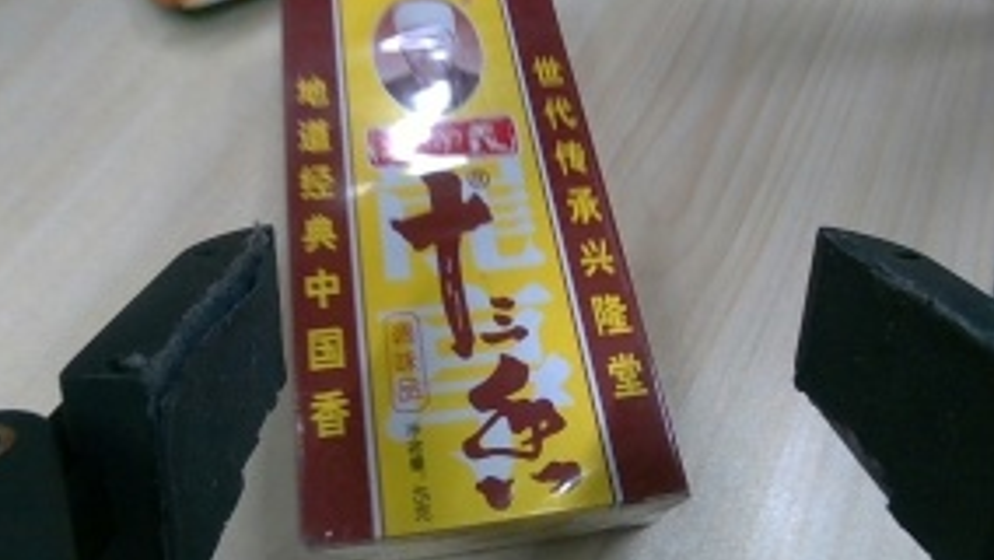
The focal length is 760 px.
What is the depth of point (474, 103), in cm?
15.0
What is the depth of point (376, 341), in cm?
12.4
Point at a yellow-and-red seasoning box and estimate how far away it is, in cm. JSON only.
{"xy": [484, 421], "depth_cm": 11.8}
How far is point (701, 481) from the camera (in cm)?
13.9
